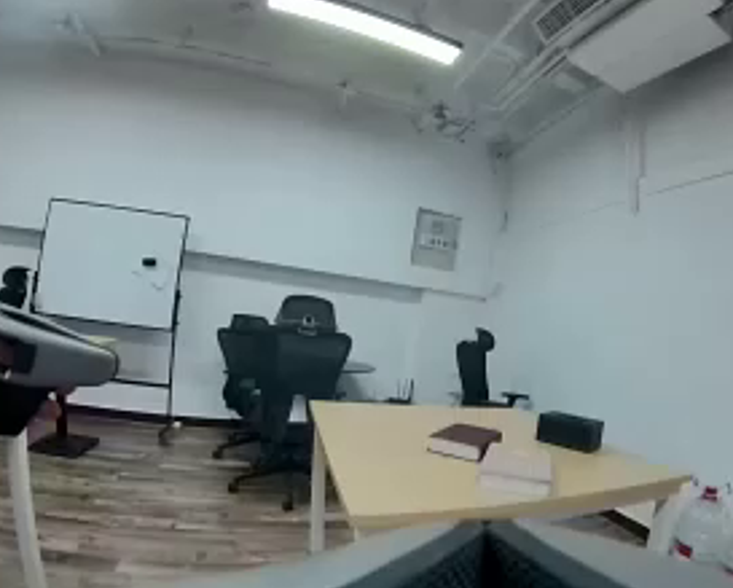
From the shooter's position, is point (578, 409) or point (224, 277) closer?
point (578, 409)

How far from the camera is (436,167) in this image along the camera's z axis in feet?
12.37

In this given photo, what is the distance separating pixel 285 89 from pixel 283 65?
0.43 m

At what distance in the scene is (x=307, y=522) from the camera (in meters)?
1.98

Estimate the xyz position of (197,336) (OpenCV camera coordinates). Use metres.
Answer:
(-1.412, 0.335, 3.430)

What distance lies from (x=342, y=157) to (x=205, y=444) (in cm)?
258.5

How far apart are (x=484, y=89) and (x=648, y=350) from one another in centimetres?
252.3

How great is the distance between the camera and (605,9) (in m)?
1.66

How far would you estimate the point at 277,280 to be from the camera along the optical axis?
357.2cm

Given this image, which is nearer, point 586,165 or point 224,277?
point 586,165

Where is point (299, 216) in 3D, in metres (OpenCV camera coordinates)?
(-0.579, -0.658, 3.551)

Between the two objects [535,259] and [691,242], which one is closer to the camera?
[691,242]

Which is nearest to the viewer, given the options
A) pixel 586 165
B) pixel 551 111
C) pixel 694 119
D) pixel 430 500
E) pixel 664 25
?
pixel 430 500

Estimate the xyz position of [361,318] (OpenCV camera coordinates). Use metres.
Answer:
(-0.053, 0.213, 3.689)

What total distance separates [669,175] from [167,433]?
3.98 meters

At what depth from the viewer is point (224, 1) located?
282.5 centimetres

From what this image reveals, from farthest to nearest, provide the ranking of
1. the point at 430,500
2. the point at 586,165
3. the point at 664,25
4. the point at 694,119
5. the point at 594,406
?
the point at 586,165
the point at 594,406
the point at 694,119
the point at 664,25
the point at 430,500

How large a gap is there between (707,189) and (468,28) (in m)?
1.86

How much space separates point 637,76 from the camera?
195.6 centimetres

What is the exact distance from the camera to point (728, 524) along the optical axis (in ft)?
3.44

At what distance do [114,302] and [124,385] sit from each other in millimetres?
682

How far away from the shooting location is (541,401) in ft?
9.26

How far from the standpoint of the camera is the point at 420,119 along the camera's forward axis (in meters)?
3.66
